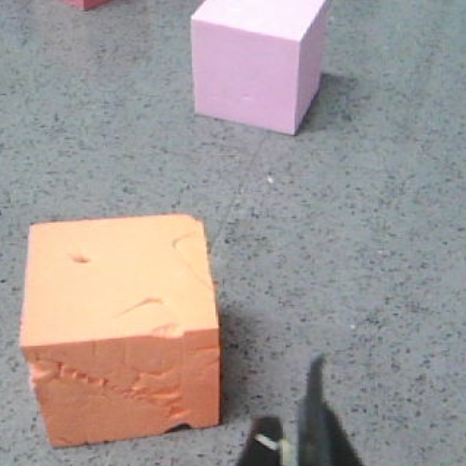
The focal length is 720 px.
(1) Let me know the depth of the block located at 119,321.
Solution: About 238 mm
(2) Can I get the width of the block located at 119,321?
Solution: About 62 mm
